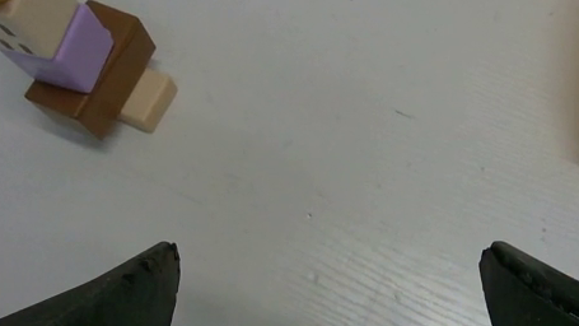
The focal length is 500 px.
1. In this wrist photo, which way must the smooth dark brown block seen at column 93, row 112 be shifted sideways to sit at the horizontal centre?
right
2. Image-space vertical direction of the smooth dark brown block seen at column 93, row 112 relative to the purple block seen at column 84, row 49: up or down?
down
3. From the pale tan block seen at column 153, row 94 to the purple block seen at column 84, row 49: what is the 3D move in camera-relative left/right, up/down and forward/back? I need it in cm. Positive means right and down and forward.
[-1.3, -1.2, -4.8]
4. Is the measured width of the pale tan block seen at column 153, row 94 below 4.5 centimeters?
yes
